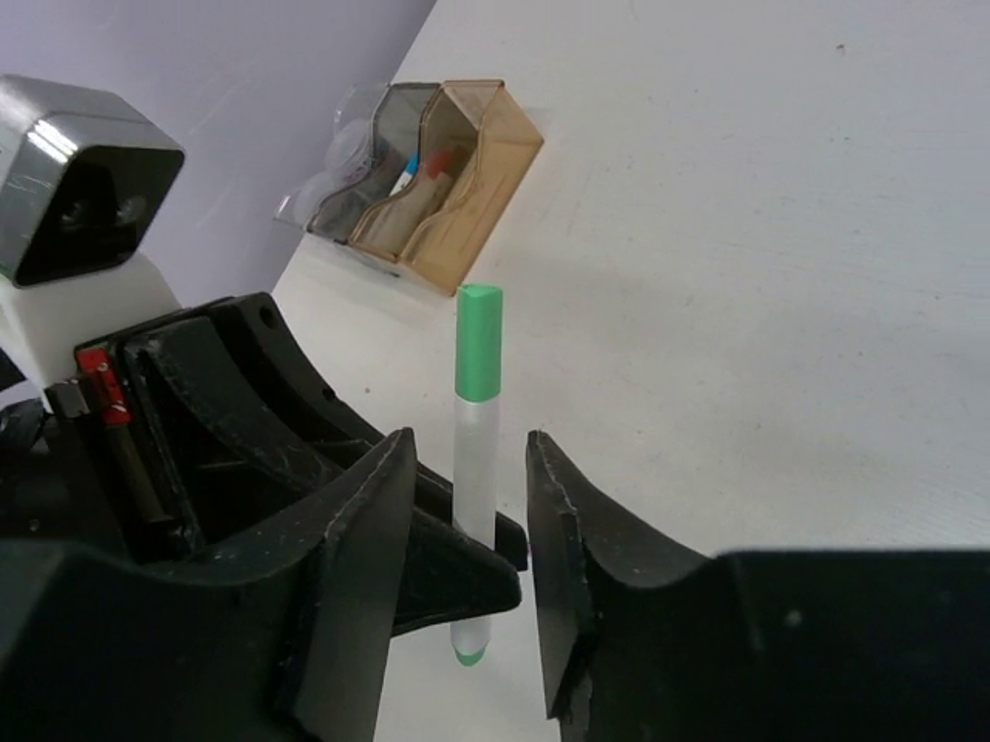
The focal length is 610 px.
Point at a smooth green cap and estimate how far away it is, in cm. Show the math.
Location: (480, 302)
Opposite edges: (477, 401), (480, 285)
Size in the image = √((480 - 477)² + (401 - 285)²) = 116 px
Physical size ≈ 3.1 cm
Distance = focal length · physical size / size in the image = 610 · 3.1 / 116 = 16.3 cm
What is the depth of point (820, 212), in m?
0.329
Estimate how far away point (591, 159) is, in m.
0.454
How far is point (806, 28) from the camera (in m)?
0.381
